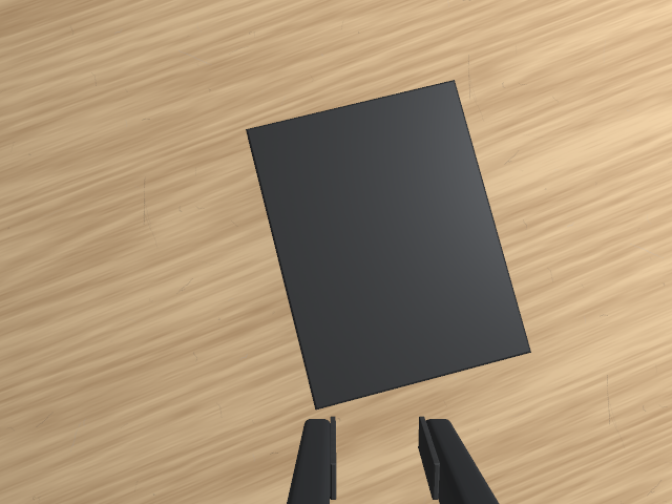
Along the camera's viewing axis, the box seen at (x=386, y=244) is 23.0 cm out.
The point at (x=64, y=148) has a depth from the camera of 28.5 cm.
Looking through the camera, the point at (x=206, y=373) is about 27.8 cm away.
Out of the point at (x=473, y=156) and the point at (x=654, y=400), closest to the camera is the point at (x=473, y=156).
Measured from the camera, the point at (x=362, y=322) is 22.7 cm away.
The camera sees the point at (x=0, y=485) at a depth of 27.0 cm.
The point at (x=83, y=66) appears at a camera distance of 29.0 cm.
